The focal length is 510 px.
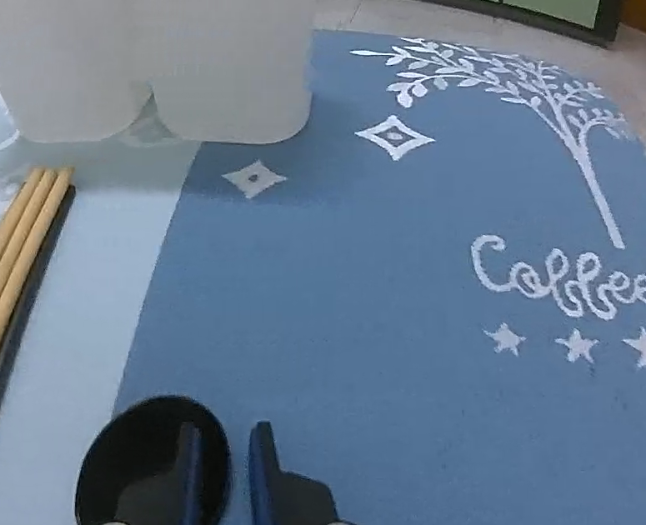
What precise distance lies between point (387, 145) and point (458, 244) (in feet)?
0.192

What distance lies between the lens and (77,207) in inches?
7.08

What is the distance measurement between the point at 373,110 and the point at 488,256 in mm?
93

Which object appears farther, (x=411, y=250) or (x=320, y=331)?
(x=411, y=250)

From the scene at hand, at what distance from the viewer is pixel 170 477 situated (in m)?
0.091

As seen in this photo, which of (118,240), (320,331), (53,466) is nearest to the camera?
(53,466)

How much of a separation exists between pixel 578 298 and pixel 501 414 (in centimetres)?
5.6

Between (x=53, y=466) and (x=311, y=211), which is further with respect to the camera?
(x=311, y=211)

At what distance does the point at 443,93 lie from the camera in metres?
0.242

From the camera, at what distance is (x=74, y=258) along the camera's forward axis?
16.3cm

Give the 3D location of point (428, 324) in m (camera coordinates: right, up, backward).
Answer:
(0.032, -0.018, -0.152)

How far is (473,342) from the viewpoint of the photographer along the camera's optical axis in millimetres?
148

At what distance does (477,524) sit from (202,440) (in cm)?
7.3

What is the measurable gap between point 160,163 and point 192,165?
0.53 inches

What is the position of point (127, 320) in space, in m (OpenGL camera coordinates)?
(-0.059, -0.017, -0.147)

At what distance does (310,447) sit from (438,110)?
0.169 meters

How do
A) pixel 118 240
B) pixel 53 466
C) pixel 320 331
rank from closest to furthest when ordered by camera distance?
pixel 53 466 < pixel 320 331 < pixel 118 240

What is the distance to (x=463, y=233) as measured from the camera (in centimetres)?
17.8

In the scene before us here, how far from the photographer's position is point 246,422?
0.128 metres

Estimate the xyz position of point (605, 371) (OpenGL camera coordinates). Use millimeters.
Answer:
(92, -31, -143)

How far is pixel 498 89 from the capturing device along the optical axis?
9.85 inches

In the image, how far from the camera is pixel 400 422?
0.427 feet

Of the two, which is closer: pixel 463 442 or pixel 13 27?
pixel 463 442
